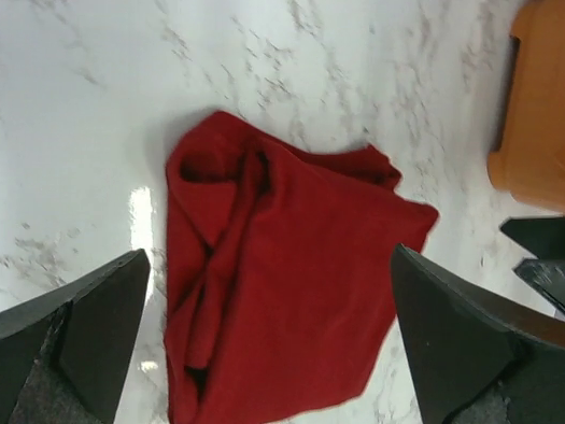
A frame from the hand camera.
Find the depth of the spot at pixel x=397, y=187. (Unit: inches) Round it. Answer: 16 in.
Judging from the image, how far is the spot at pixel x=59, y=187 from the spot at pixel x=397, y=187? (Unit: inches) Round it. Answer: 12 in.
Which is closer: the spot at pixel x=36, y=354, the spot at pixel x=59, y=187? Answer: The spot at pixel x=36, y=354.
